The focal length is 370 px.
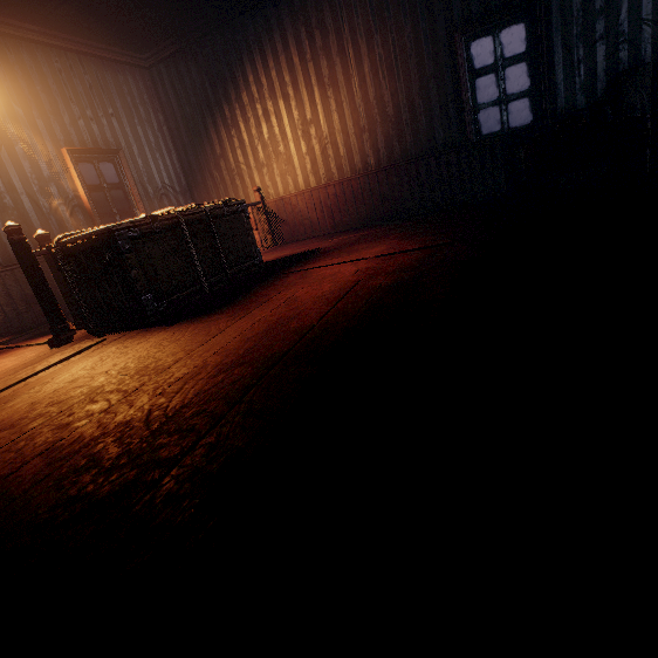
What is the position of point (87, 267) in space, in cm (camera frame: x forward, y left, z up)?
(339, 226, 58)

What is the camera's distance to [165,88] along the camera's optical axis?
6.98 metres

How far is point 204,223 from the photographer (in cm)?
407

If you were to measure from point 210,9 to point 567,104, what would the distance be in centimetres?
567

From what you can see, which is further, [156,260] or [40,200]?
[40,200]

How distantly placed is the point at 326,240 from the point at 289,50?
10.4 ft

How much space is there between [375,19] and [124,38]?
13.7ft

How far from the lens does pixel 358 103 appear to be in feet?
19.4

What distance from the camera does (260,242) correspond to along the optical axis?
701 centimetres

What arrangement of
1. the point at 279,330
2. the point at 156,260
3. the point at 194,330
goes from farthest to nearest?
the point at 156,260
the point at 194,330
the point at 279,330

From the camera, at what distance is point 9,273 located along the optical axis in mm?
4672

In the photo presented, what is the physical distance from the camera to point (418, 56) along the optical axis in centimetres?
541

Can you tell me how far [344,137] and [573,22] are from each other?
10.6ft

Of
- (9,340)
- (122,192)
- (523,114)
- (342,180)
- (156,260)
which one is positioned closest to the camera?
(156,260)

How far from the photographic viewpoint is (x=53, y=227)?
522cm

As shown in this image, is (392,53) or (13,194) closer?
(13,194)

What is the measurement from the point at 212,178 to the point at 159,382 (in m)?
6.60

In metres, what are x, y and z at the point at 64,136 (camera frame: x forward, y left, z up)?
(5.46, 4.02, 2.93)

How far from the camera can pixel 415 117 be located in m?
5.73

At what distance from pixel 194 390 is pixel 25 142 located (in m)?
5.65

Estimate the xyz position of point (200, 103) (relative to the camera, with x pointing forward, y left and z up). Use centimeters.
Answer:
(685, 242, 425)

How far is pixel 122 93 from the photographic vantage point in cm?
641
